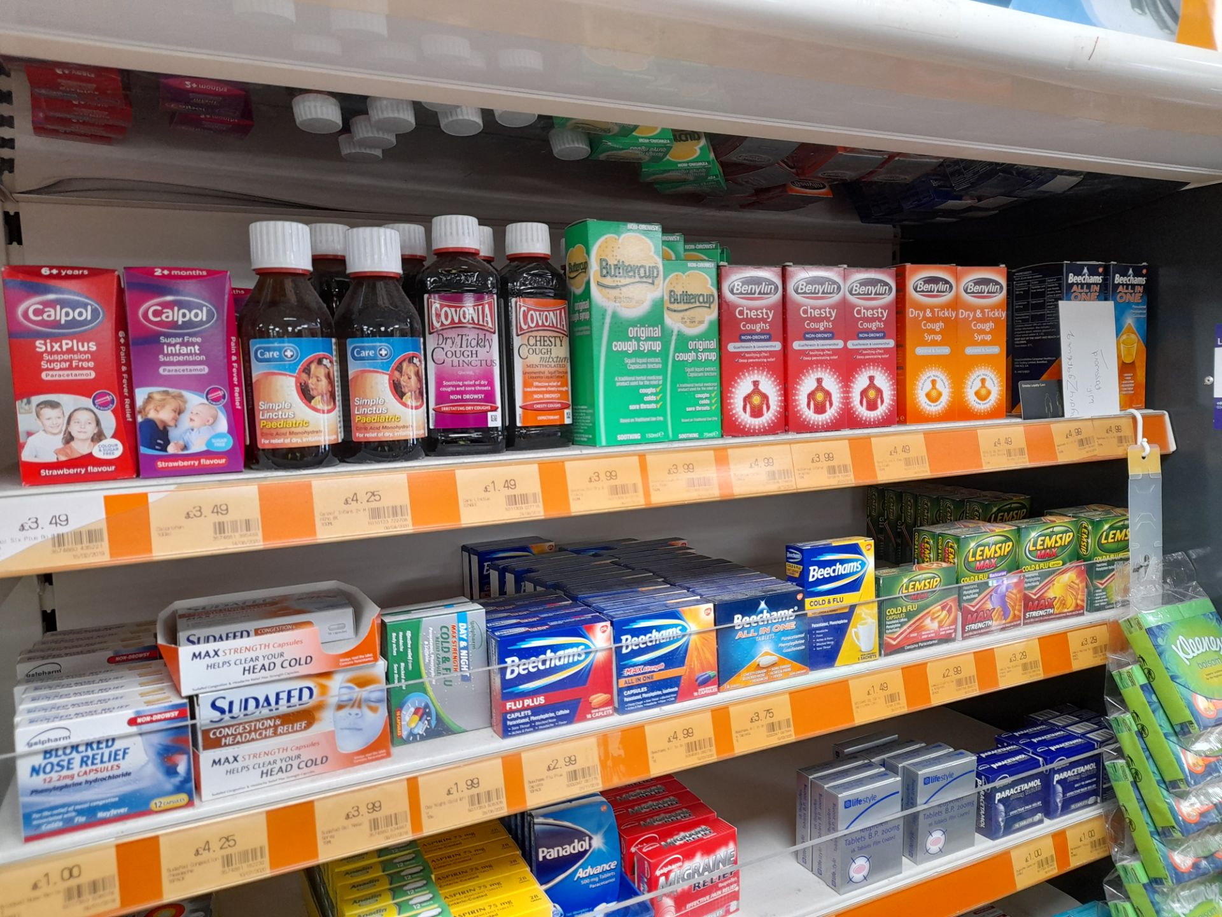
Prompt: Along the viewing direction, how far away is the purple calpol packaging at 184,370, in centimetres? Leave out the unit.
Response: 60

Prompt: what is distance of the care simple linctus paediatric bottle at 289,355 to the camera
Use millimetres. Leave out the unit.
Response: 621

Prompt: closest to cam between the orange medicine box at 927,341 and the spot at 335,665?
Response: spot at 335,665

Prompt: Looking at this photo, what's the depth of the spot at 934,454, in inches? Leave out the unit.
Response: 32

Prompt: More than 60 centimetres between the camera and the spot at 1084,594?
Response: yes

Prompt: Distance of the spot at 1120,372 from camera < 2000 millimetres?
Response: yes

